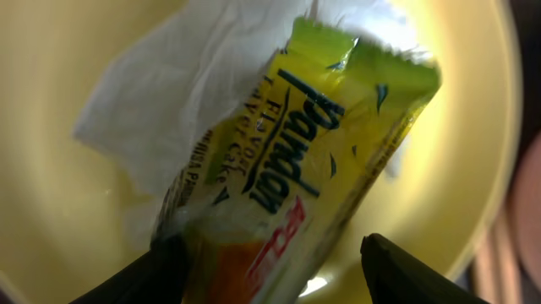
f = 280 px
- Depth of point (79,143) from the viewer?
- 0.105 m or so.
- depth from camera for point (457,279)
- 0.116 m or so.
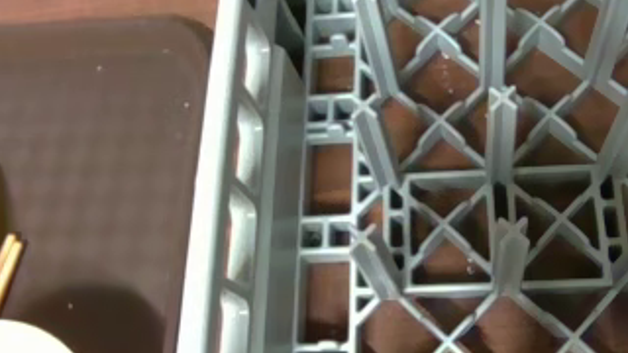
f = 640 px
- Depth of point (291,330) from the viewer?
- 0.288 m or so.
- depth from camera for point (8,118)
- 0.398 m or so.
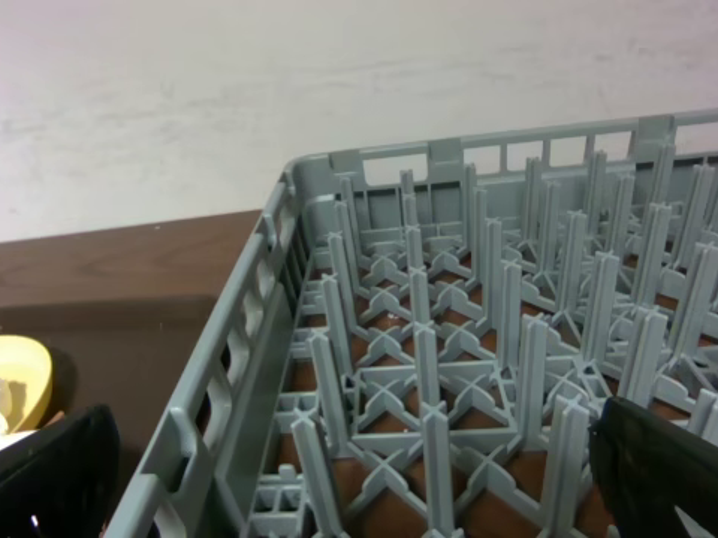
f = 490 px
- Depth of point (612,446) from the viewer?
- 0.081 m or so.
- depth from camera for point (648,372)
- 0.242 m or so.
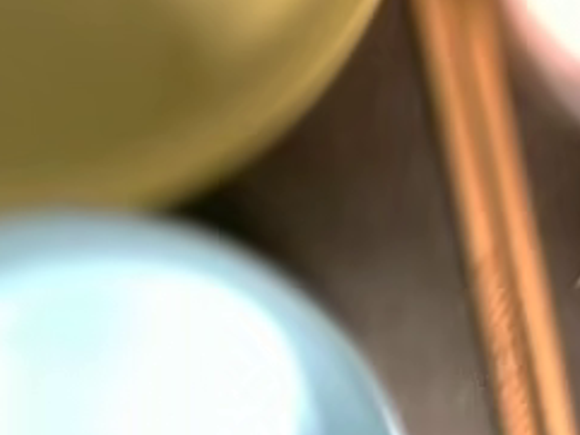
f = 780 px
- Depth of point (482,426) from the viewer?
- 0.189 m or so.
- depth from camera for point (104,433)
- 0.182 m or so.
